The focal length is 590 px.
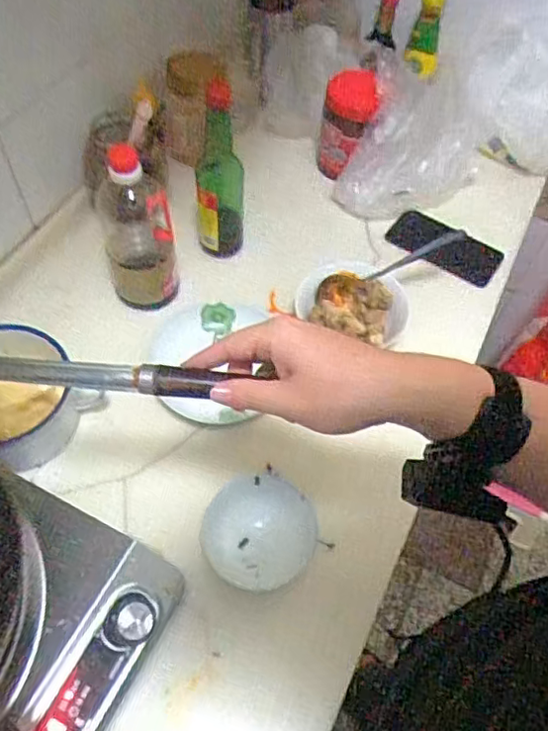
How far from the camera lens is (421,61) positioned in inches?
44.68

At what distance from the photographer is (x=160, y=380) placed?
0.407m

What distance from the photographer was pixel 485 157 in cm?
98.5

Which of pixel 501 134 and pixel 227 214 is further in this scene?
pixel 501 134

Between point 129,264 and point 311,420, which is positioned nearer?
point 311,420

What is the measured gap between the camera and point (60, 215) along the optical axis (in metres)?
0.820

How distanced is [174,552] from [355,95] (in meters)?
0.673

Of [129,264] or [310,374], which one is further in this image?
[129,264]

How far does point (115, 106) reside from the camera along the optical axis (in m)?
0.775

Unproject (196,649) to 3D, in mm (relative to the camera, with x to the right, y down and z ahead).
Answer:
(-77, 280, 589)

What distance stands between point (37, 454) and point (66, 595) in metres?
0.202

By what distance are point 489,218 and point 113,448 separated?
0.783 metres

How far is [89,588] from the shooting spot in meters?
0.528

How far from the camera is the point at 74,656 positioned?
1.641ft

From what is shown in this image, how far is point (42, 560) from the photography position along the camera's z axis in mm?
532

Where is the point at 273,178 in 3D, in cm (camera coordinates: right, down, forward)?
(-0.1, -28.9, 91.8)

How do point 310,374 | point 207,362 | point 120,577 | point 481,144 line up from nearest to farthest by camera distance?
point 310,374 → point 207,362 → point 120,577 → point 481,144

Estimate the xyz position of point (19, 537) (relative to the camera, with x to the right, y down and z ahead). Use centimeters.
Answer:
(-22.9, 15.5, 53.7)

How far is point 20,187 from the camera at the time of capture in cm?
79.7

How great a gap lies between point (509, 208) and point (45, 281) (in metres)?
0.799

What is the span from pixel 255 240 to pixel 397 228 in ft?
0.713

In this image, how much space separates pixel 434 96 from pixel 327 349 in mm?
645

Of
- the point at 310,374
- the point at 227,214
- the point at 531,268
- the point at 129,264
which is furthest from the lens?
the point at 531,268
